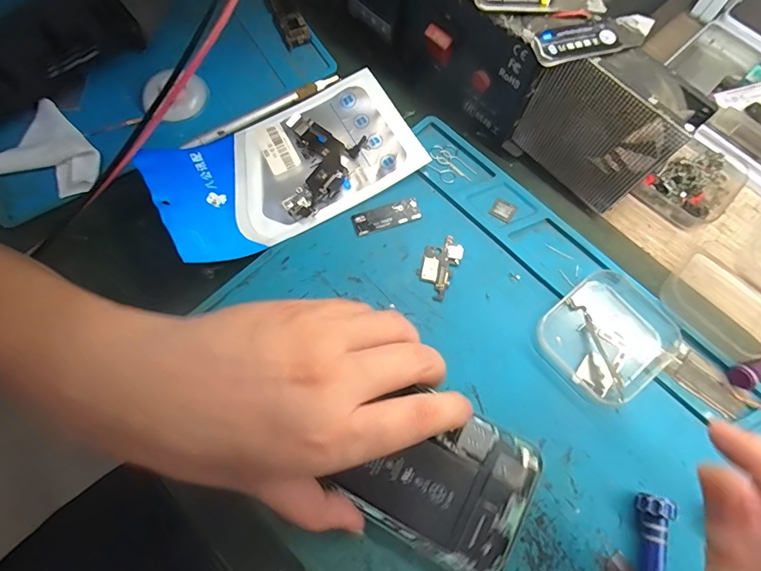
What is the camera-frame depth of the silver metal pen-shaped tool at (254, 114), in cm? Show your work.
Opposite edges: (186, 148), (338, 76)
Actual span parallel to the image plane ≈ 11.6 cm
Span in pixels = √((338 − 186)² + (148 − 76)²) = 168 px
Focal length ≈ 430 px
Depth = focal length × actual span / span in pixels = 430 × 11.6 / 168 = 29.7 cm
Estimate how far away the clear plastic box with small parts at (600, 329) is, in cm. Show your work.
Opposite edges: (565, 296), (651, 381)
Actual span parallel to the image plane ≈ 7.0 cm
Span in pixels = √((651 − 565)² + (381 − 296)²) = 121 px
Depth = focal length × actual span / span in pixels = 430 × 7.0 / 121 = 24.9 cm
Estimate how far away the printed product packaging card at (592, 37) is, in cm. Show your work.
Opposite edges: (532, 49), (654, 22)
Actual span parallel to the image plane ≈ 6.3 cm
Span in pixels = √((654 − 532)² + (49 − 22)²) = 125 px
Depth = focal length × actual span / span in pixels = 430 × 6.3 / 125 = 21.7 cm
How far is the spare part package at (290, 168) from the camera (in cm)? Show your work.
Opposite edges: (160, 219), (409, 126)
Actual span parallel to the image plane ≈ 17.0 cm
Span in pixels = √((409 − 160)² + (219 − 126)²) = 266 px
Depth = focal length × actual span / span in pixels = 430 × 17.0 / 266 = 27.5 cm
